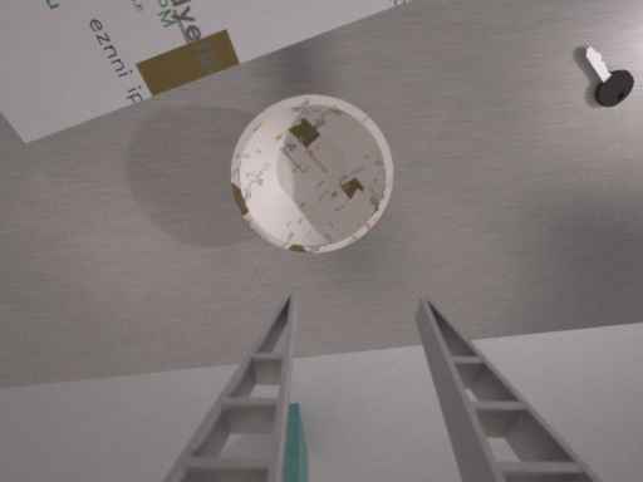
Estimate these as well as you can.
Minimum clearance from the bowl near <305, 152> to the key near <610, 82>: 130 millimeters
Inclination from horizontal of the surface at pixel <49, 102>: 0°
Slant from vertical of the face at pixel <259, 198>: 36°
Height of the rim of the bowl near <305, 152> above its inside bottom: 25 millimeters
